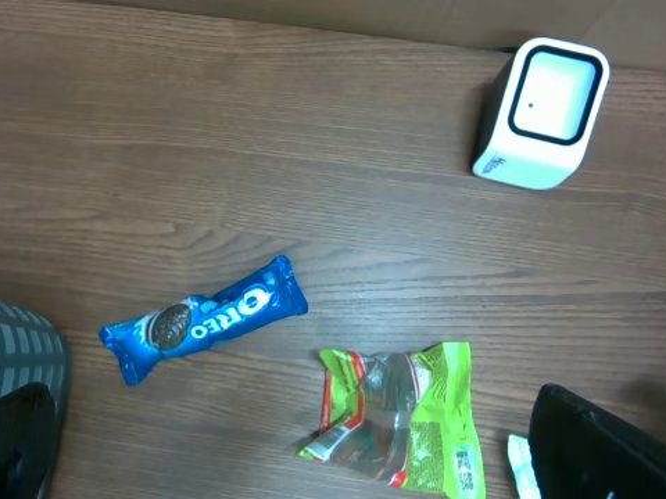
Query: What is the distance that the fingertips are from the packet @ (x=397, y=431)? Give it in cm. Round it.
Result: About 33 centimetres.
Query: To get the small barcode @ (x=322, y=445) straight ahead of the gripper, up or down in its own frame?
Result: Down.
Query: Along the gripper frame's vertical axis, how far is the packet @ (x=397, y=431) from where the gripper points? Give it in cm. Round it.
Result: Down 24 centimetres.
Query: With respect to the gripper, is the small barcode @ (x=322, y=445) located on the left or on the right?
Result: Right.
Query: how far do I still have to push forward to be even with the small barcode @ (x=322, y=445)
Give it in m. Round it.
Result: About 0.21 metres.
